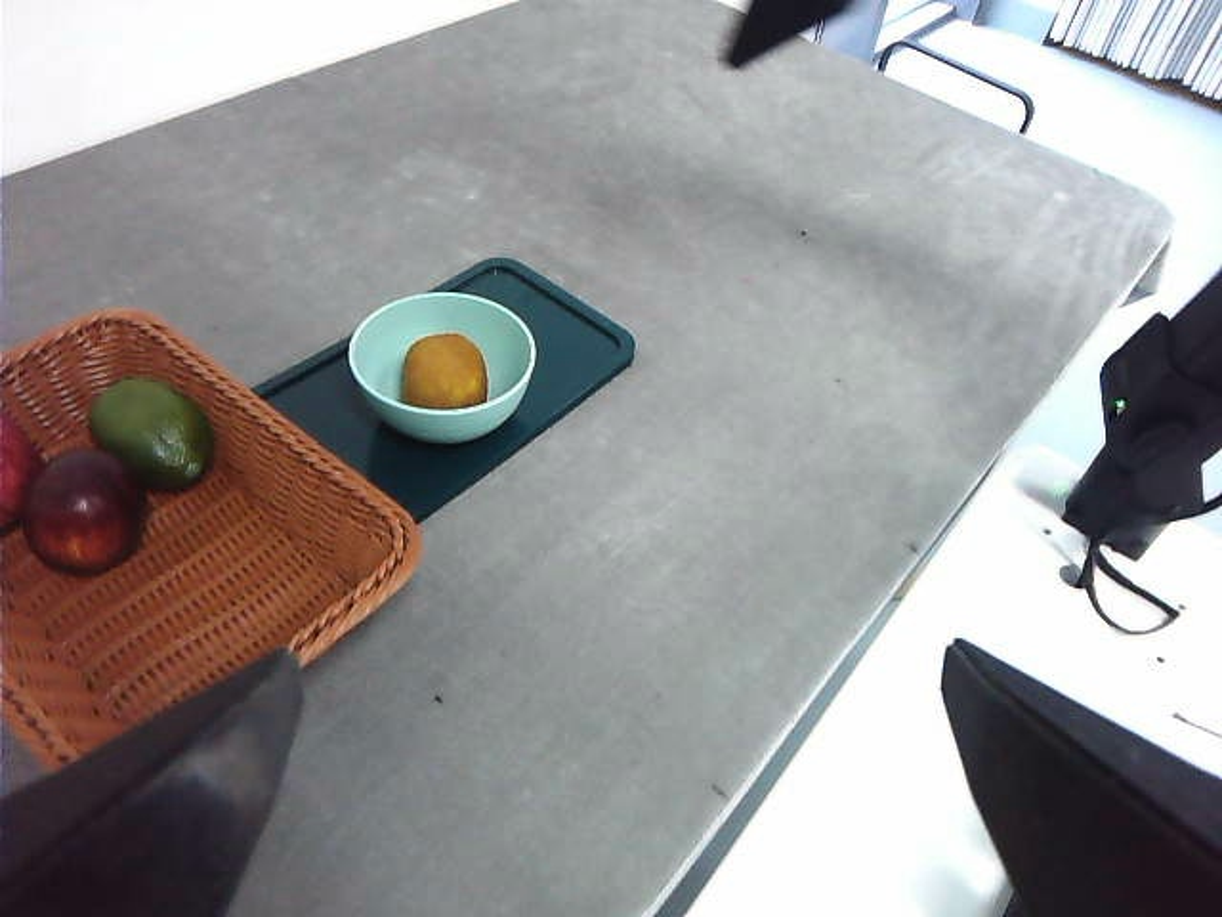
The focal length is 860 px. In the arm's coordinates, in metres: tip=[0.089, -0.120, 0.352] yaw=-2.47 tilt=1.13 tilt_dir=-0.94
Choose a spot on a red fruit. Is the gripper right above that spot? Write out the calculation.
Red fruit: pixel (81, 509)
Spot straight below the gripper: below the image
Gap right in the image ≈ -0.270 m
Gap up in the image ≈ 0.236 m
Image right, in the arm's axes = (cos(yaw), sin(yaw)) = (cos(-2.47), sin(-2.47)) = (-0.783, -0.622)
Image up, in the arm's axes = (-sin(yaw), cos(yaw)) = (0.622, -0.783)
Move = gap right × image right + gap up × image up = -0.270 × (-0.783, -0.622) + 0.236 × (0.622, -0.783) = (0.358, -0.017) m
New position = tip + move = (0.089, -0.120) + (0.358, -0.017) = (0.447, -0.137) m
Length of the move = √(0.358² + (-0.017)²) = 0.358 m
Lined up (within 0.02 m)? 0.358 ≥ 0.02, so no
